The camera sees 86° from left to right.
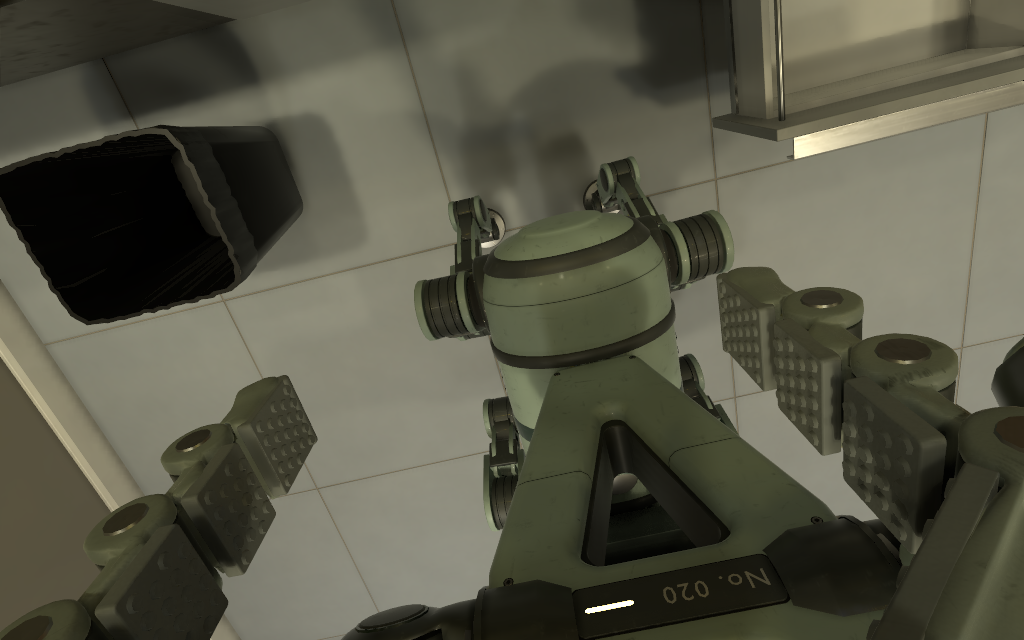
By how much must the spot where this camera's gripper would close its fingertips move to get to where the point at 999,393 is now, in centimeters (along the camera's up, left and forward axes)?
(-0.9, -13.6, 0.1)

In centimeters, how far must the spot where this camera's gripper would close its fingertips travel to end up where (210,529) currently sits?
7.7

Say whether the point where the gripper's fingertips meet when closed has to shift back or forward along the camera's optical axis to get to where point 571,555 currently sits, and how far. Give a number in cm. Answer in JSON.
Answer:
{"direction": "forward", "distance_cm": 29.0}

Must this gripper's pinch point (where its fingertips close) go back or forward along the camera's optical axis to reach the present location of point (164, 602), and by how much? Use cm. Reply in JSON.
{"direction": "back", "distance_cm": 5.6}

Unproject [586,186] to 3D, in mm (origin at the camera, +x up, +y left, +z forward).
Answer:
(305, -170, 1247)

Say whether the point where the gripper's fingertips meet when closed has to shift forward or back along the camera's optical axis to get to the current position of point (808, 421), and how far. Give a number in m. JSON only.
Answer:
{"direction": "back", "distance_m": 0.043}

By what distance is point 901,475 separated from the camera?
0.08 metres

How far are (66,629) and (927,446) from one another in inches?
4.97

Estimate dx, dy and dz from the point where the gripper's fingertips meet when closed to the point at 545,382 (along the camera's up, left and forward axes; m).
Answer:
(-0.073, -0.047, 0.581)

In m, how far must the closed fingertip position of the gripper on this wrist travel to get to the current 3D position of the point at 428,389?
1.33

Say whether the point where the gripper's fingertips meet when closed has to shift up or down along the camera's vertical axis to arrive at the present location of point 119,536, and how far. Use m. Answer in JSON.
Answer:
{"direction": "down", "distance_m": 0.028}

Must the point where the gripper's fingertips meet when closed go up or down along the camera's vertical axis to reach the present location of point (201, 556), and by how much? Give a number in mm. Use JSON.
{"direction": "down", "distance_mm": 36}

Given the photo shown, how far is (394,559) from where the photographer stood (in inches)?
66.70

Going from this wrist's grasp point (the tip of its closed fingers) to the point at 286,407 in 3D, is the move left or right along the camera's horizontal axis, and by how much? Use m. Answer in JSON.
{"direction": "left", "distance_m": 0.057}

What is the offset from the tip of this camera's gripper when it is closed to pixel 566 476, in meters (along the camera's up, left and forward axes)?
(-0.139, -0.054, 0.372)

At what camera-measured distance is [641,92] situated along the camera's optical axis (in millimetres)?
1170

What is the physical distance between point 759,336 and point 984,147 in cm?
156.2

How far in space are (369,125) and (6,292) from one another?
97.2cm

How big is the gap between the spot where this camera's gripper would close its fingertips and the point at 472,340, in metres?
1.25

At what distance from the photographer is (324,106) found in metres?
1.16
